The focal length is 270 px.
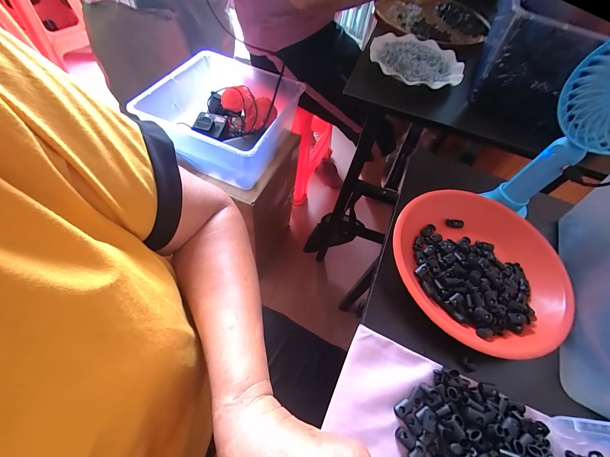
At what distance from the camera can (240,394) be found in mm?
185

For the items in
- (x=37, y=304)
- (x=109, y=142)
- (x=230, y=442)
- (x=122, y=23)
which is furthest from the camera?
(x=122, y=23)

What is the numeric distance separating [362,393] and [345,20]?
157.5cm

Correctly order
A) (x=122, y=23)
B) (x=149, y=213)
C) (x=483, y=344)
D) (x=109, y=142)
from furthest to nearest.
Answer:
(x=122, y=23) → (x=483, y=344) → (x=149, y=213) → (x=109, y=142)

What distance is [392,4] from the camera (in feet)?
2.411

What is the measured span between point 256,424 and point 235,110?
0.764 meters

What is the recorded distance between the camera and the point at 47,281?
13.8 centimetres

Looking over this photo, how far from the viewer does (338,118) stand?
0.879 m

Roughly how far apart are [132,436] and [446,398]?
249mm

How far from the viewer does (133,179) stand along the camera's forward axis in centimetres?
20.4

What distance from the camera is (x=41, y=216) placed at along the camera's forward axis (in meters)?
0.141

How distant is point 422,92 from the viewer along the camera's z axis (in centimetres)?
50.6

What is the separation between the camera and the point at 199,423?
25.3 cm

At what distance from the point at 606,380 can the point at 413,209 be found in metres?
0.235

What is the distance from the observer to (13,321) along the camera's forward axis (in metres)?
0.129

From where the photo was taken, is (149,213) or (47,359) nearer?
(47,359)

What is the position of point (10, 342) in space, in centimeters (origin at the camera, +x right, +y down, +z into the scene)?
(-13.9, 5.4, 12.9)

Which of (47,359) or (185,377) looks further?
(185,377)

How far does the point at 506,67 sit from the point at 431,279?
1.429 ft

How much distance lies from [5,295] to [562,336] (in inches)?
16.47

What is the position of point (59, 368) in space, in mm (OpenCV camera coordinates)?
(-127, 72, 141)

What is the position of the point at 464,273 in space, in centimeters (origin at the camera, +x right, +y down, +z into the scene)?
(17.7, 5.0, 30.3)

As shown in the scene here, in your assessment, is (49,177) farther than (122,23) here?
No
